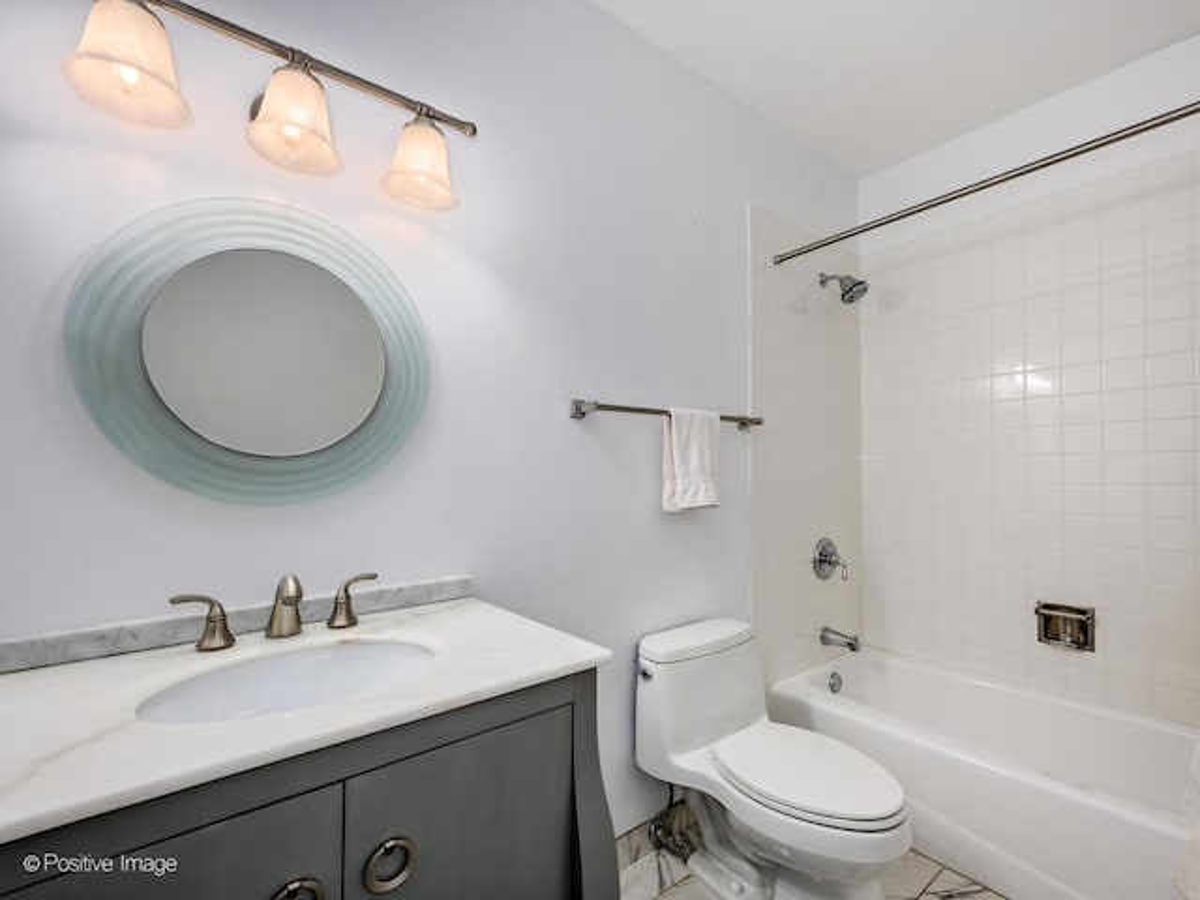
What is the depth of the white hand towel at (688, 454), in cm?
165.5
